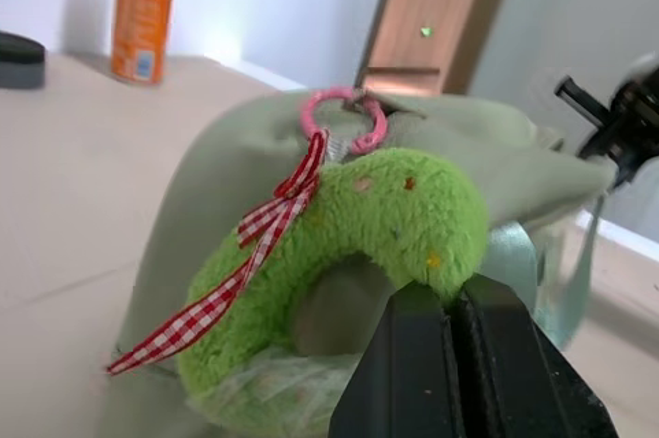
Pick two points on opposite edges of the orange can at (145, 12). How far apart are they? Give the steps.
Actual size ≈ 6.0 cm
Endpoints: (115, 10), (171, 15)
Size in pixels = √((171 - 115)² + (15 - 10)²) = 56 px
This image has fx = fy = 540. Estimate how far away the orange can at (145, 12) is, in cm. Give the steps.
Distance from the camera = focal length × actual size / size in pixels = 540 × 6.0 / 56 = 57.9 cm
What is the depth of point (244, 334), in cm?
11.7
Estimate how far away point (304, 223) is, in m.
0.115
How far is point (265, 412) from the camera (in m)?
0.112
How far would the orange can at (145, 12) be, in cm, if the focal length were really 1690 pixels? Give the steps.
Distance from the camera = focal length × actual size / size in pixels = 1690 × 6.0 / 56 = 181.1 cm
